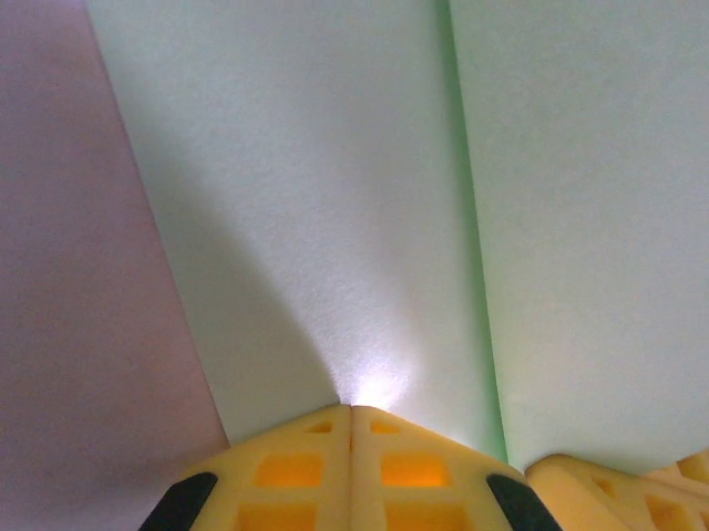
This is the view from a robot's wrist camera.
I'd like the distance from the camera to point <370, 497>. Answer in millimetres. about 58 millimetres
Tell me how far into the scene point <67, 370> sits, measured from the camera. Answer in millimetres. about 55 millimetres
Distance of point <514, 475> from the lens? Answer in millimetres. about 64 millimetres
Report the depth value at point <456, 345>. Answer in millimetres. about 104 millimetres
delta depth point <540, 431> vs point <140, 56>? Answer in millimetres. about 75 millimetres
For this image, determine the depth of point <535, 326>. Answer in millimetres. about 104 millimetres
